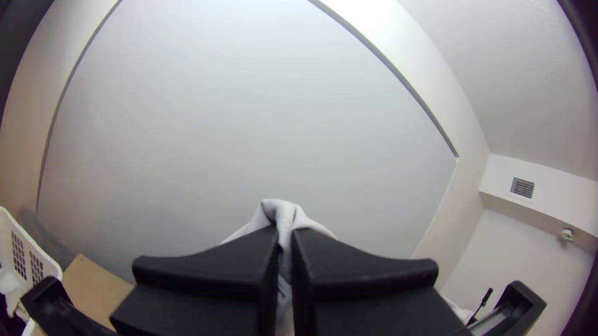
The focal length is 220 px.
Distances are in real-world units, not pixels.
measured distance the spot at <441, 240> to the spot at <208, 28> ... 1639 mm
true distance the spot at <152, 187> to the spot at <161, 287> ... 711 mm
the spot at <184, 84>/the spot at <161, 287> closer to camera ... The spot at <161, 287>
